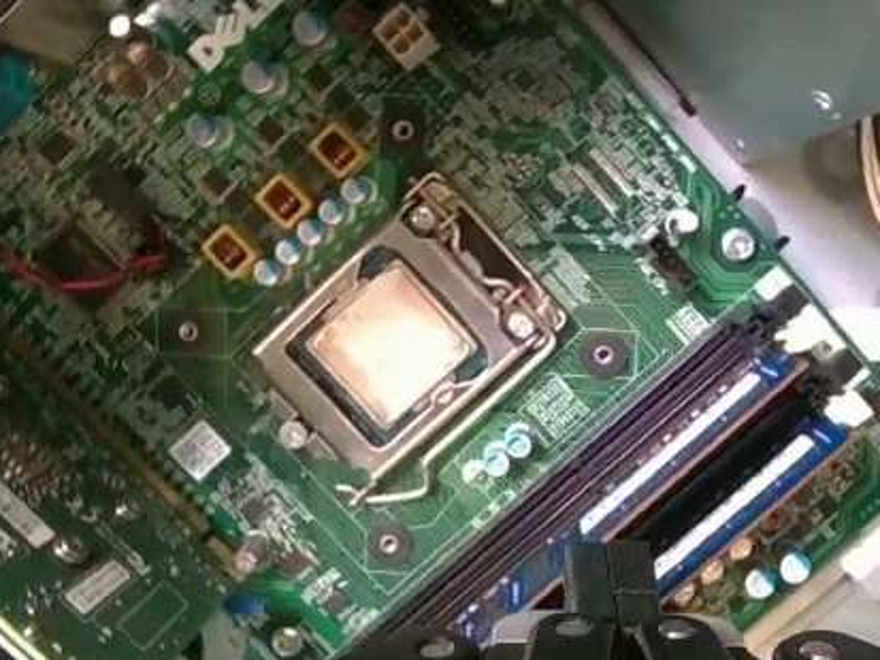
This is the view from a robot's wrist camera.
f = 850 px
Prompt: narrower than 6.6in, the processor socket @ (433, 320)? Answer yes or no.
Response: Yes.

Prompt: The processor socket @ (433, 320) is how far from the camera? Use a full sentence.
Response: The image puts the processor socket @ (433, 320) at a depth of 8.2in.

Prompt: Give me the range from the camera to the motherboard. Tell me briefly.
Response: Measured from the camera, the motherboard is 8.2in away.

